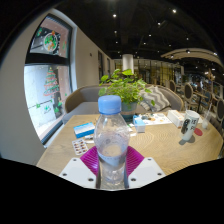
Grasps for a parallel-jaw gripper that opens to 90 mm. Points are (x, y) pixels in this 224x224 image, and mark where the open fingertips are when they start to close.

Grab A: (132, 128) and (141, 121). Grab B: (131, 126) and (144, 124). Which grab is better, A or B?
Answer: B

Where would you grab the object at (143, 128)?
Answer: [[132, 129], [147, 128]]

